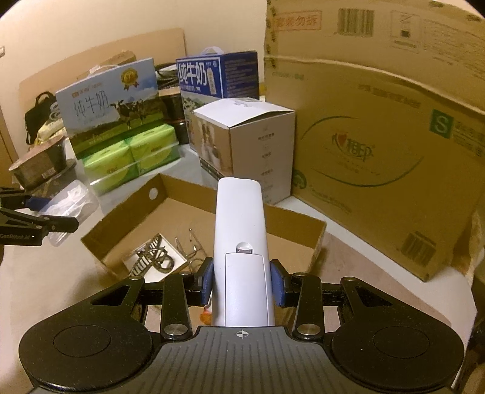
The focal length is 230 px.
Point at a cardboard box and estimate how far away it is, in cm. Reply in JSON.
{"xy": [241, 137], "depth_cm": 31.9}
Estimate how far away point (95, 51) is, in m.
1.033
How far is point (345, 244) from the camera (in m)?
0.359
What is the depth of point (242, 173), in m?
0.357
